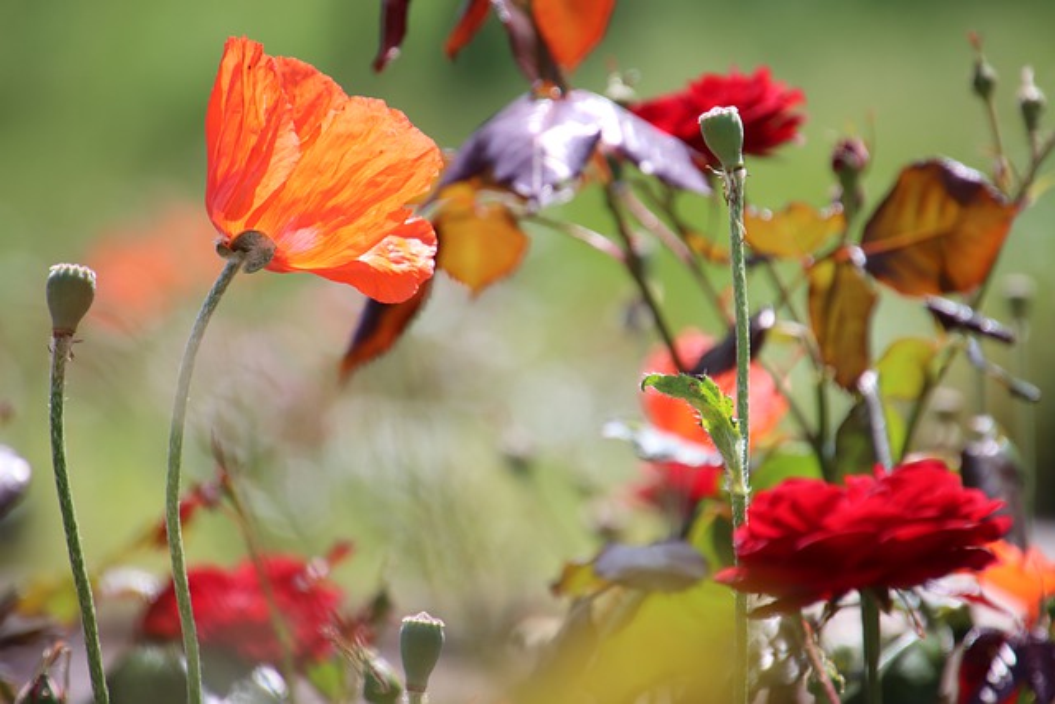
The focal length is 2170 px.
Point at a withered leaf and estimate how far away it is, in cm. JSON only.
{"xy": [937, 229], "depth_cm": 55.7}
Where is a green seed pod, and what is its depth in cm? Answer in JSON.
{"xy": [419, 648], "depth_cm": 41.3}
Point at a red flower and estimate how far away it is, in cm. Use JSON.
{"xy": [861, 533], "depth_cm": 47.2}
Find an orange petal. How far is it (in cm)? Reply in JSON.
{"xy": [246, 136], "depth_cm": 44.0}
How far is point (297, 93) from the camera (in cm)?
44.8
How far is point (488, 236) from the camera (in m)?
0.623
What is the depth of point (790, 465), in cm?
62.8
